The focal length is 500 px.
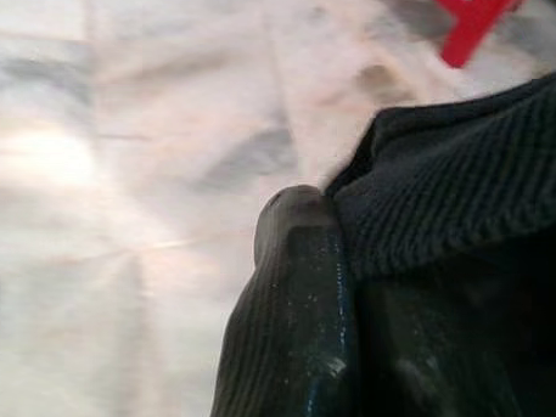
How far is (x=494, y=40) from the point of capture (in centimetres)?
100.6

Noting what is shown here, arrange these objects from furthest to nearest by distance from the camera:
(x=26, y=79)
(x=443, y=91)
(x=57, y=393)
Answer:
(x=443, y=91) > (x=26, y=79) > (x=57, y=393)

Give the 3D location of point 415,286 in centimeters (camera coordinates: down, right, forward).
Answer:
(1.0, 1.7, 6.1)

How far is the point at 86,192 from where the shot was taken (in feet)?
2.290

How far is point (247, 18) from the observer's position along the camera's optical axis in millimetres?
862

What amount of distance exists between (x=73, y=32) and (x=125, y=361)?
52.2 cm

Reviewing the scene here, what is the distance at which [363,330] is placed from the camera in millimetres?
61

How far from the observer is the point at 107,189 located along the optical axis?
0.707 m

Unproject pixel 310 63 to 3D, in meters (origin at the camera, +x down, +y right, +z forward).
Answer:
(-0.260, 0.058, 0.861)

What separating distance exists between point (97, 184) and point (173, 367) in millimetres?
275

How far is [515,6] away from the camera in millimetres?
1042

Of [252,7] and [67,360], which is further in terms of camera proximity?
[252,7]

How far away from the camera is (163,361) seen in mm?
651

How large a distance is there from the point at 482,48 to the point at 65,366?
0.943 metres

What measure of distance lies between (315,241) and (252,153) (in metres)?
0.725

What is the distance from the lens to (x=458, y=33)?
2.940 feet

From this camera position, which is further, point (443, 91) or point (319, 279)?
point (443, 91)

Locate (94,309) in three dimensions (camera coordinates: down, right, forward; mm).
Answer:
(129, -236, 649)

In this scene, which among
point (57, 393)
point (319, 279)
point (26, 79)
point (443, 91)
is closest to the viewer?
point (319, 279)

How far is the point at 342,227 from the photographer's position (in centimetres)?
7.0

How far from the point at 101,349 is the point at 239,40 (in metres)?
0.537

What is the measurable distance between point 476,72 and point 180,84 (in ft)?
1.938

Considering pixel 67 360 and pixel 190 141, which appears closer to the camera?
pixel 67 360
